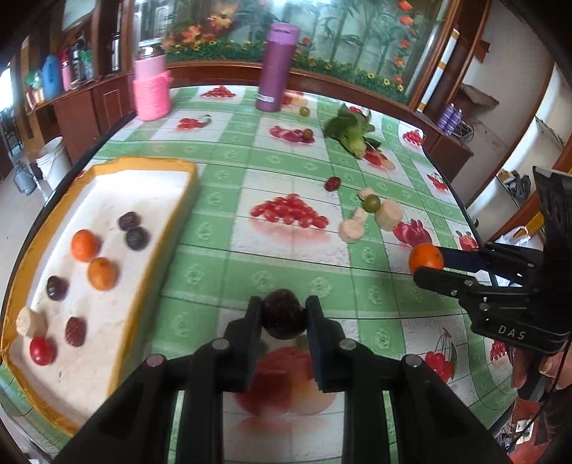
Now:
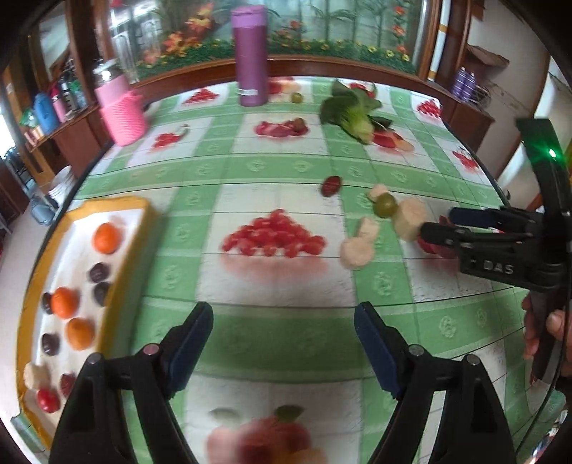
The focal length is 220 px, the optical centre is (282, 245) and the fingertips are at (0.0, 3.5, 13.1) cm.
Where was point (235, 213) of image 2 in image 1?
[259, 191]
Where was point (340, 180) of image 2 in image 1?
[339, 181]
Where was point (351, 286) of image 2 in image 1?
[346, 253]
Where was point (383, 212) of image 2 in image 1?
[370, 208]
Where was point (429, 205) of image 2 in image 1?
[404, 210]
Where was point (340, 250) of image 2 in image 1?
[339, 228]
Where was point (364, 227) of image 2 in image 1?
[358, 213]
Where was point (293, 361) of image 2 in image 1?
[307, 300]
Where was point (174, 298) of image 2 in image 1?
[209, 247]
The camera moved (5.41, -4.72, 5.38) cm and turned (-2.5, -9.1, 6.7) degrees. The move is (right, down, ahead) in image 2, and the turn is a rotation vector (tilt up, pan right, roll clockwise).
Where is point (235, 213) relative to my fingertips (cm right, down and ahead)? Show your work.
Same point in image 1: (259, 191)
Lens distortion: small
With the camera's turn undone = (259, 191) rotated by (2.5, 9.1, -6.7) degrees = (287, 182)
Shift in x = 287 - 235 = 52 px
Pixels from centre = 287 - 282 = 5 px
Depth = (focal length × move right - pixels from centre × move ahead) / shift = (220 × 5.41 - 5 × 5.38) / 52 = (1190.2 - 26.9) / 52 = 1163.3 / 52 = 22.4 cm
Right of the camera ≈ -4.9 cm
Down from the camera ≈ -3.4 cm
Offset = (right, down, depth) - fingertips = (-4.9, -3.4, 22.4) - (0.0, 3.5, 13.1) = (-4.9, -6.9, 9.3) cm
Would closing now pinch that exact spot? no
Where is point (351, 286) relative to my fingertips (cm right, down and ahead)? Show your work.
Same point in image 1: (346, 253)
Lens distortion: small
With the camera's turn undone = (346, 253) rotated by (2.5, 9.1, -6.7) degrees = (386, 233)
Shift in y = 233 - 286 = -53 px
Pixels from centre = 233 - 245 = -12 px
Depth = (focal length × move down - pixels from centre × move ahead) / shift = (220 × (-4.72) - (-12) × 5.38) / (-53) = (-1038.4 - (-64.56)) / (-53) = -973.84 / (-53) = 18.4 cm
Right of the camera ≈ 6.0 cm
Down from the camera ≈ 3.5 cm
Offset = (right, down, depth) - fingertips = (6.0, 3.5, 18.4) - (0.0, 3.5, 13.1) = (6.0, 0.0, 5.3) cm
Would closing now pinch that exact spot? no
